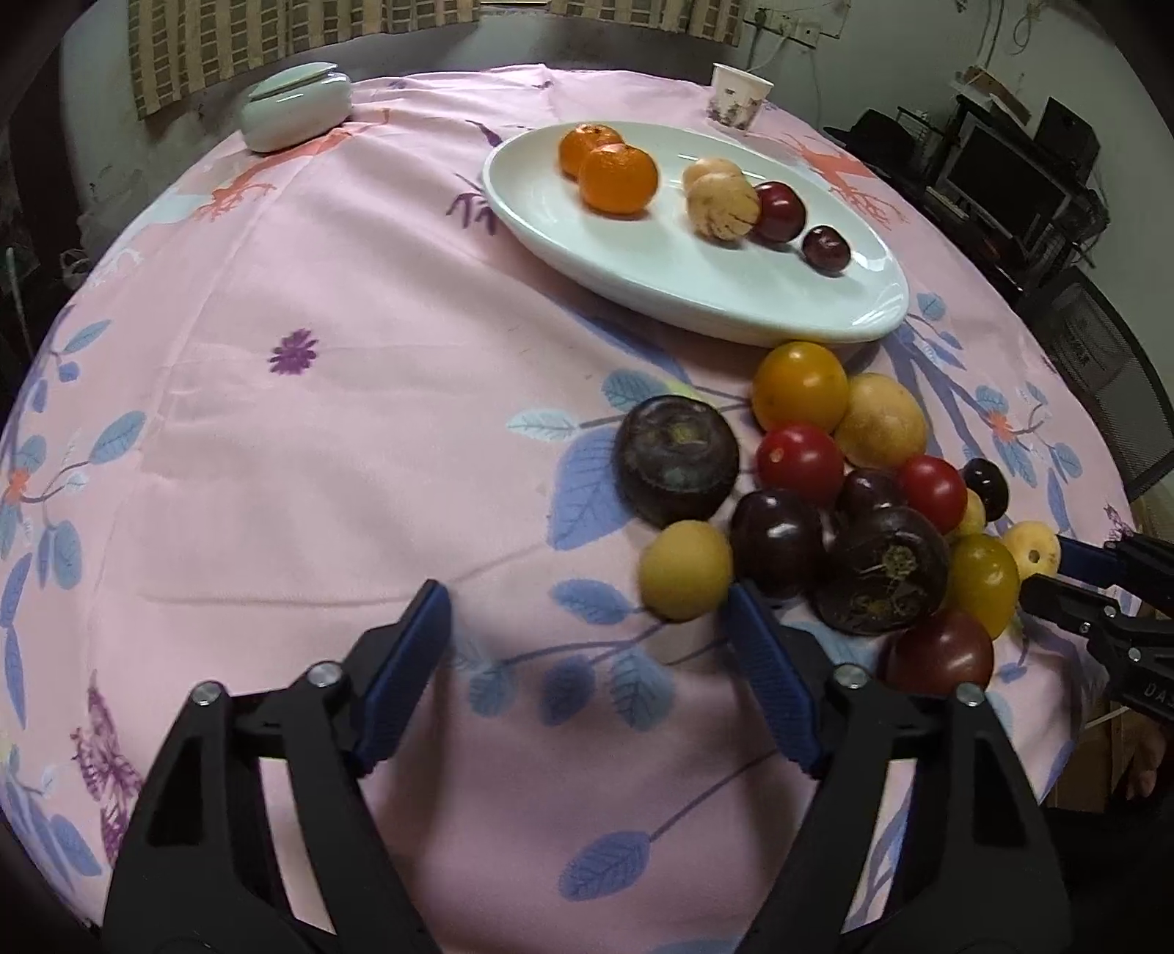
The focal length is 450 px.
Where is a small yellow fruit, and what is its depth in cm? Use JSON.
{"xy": [684, 571], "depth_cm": 11.3}
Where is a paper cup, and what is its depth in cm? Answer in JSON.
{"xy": [738, 94], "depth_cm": 35.6}
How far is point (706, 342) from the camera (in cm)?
18.9
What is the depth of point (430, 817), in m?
0.085
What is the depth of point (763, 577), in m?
0.113
